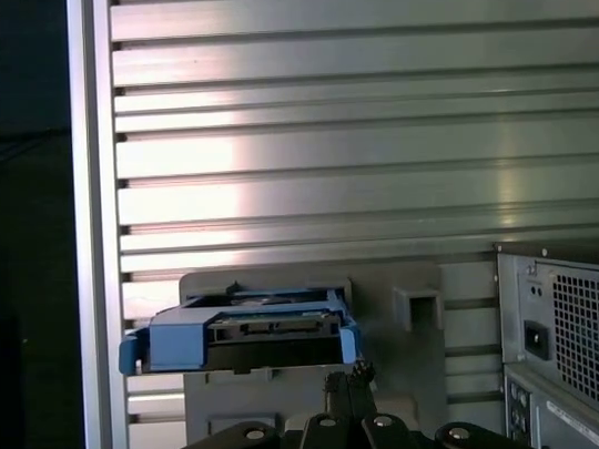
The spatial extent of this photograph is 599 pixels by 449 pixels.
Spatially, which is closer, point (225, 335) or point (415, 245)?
point (225, 335)

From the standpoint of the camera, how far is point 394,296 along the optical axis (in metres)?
0.36

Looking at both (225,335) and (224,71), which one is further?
(224,71)

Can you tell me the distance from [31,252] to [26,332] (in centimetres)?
21.5

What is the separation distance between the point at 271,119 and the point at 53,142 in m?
1.07

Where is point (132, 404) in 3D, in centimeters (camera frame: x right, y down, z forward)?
(-14.0, 15.1, 37.4)

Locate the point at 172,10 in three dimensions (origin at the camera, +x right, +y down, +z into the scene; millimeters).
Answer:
(-109, -185, 380)

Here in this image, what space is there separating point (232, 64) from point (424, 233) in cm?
21.8

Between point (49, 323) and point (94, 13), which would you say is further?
point (49, 323)

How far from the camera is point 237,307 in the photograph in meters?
0.27

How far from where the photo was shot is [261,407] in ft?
1.18

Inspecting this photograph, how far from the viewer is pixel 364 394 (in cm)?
14.6

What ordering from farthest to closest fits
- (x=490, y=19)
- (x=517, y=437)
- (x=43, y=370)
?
(x=43, y=370), (x=490, y=19), (x=517, y=437)

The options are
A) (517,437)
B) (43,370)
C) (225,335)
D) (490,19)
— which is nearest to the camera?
(225,335)

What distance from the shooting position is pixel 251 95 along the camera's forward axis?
376 millimetres

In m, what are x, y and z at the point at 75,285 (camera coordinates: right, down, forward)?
(-0.602, 0.165, 1.209)

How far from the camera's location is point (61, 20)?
1245 mm

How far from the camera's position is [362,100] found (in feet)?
1.22

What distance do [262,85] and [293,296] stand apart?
181 millimetres

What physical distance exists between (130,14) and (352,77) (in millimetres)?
199

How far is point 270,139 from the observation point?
375mm

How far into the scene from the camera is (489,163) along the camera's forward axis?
1.207ft

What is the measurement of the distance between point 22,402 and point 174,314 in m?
1.24
